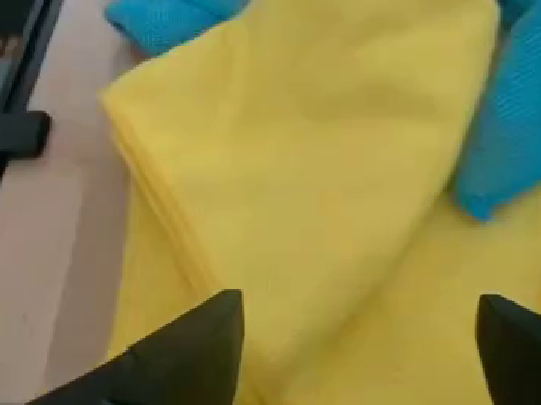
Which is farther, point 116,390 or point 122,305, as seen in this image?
point 122,305

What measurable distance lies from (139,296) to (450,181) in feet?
0.383

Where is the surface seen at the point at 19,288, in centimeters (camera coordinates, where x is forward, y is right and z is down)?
(20.1, -9.8, 3.4)

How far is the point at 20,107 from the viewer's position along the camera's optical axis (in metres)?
0.267

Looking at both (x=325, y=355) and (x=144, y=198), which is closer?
(x=325, y=355)

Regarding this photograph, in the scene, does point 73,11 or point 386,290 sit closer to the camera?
point 386,290

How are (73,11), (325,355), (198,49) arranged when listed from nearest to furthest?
(325,355), (198,49), (73,11)

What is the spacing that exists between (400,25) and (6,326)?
18.2 centimetres

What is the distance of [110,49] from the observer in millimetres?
276

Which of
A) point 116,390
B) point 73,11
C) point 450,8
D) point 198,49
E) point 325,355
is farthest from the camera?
point 73,11

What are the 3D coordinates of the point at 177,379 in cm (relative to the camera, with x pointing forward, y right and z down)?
(6.8, -1.3, 2.4)

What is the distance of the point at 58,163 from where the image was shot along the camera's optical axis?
0.776 feet

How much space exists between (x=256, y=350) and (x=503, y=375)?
0.070 metres

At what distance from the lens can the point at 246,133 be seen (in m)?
0.187

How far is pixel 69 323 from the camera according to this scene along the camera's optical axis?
0.186 meters

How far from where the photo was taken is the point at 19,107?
0.267 metres

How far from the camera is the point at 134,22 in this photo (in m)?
0.246

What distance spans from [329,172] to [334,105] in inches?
1.05

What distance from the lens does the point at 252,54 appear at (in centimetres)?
19.6

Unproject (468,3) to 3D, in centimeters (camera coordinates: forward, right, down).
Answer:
(16.8, 6.9, -6.9)

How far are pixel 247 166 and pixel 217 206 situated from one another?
0.019 meters

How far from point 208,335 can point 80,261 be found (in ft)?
0.451

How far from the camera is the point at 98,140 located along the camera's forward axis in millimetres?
239
